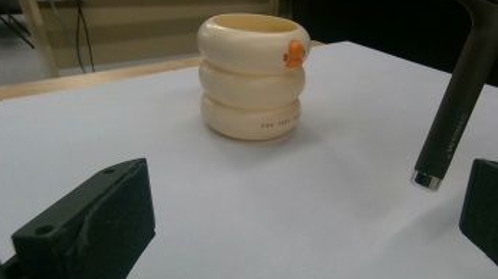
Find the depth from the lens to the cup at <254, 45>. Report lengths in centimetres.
Approximately 24.8 cm.

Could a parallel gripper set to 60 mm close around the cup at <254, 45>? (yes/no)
no

